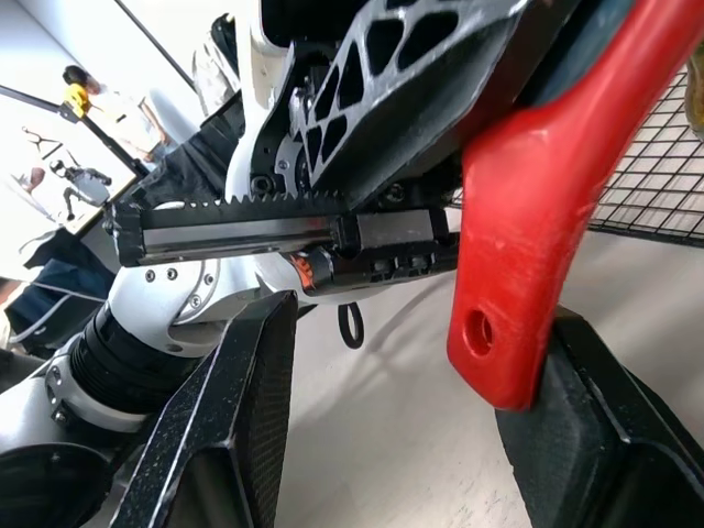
Query: Is pixel x=151, y=296 more than 40 cm from where the picture was taken? Reply YES or NO.
Result: NO.
Query: Pixel x=496, y=363 is how far from pixel x=256, y=79?
Result: 9.8 cm.
Query: When you look at this photo, can you tell me which of the two, pixel x=578, y=369 or pixel x=369, y=418, is positioned farther away from the camera that took it?
Result: Pixel x=369, y=418.
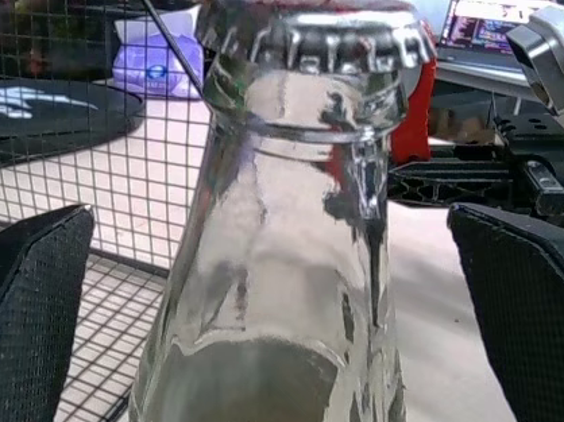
Query: Is pixel x=135, y=266 more than 51 cm from where the picture was taken? Reply YES or NO.
Result: NO.
Query: Pixel x=108, y=405 is how far from pixel x=545, y=192?
Result: 21.8 cm.
Query: When you look at this photo, can you tell me which of the two, pixel x=346, y=85 or pixel x=545, y=192, is positioned farther away from the camera that took it?
Result: Pixel x=545, y=192.
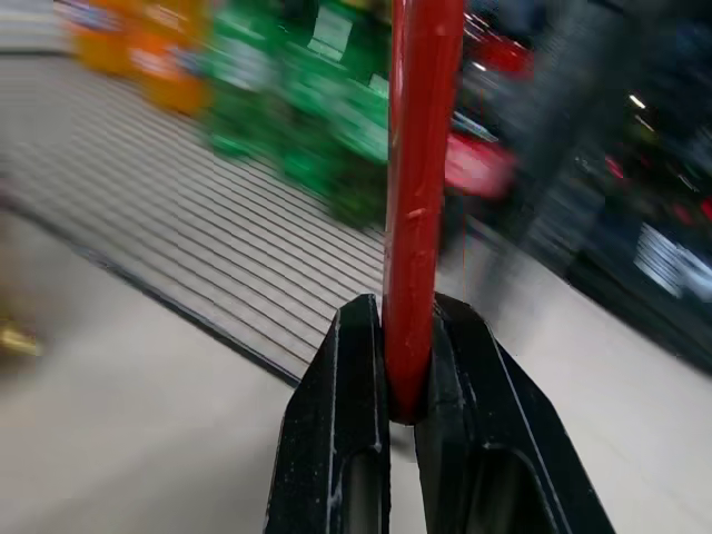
Query: Is pixel x=460, y=517 more than 3 cm from where the picture was taken? Reply YES or NO.
Result: YES.
Query: Pixel x=470, y=371 is how far from pixel x=442, y=118?
Result: 3.7 cm.
